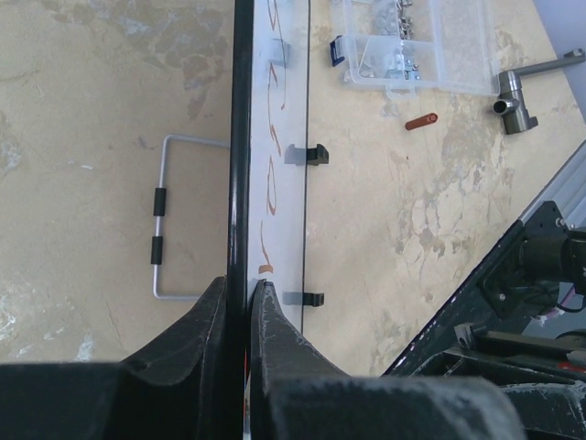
more distant: the spot at 556,349 or the little orange-red cylinder seen at 421,121: the little orange-red cylinder seen at 421,121
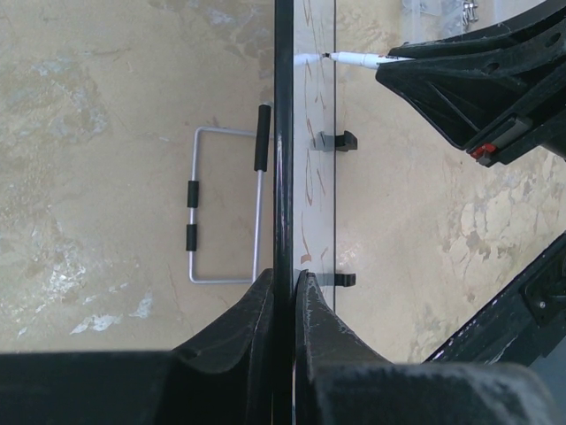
more distant: the spot at 105,165 or the pen seen at 362,59: the spot at 105,165
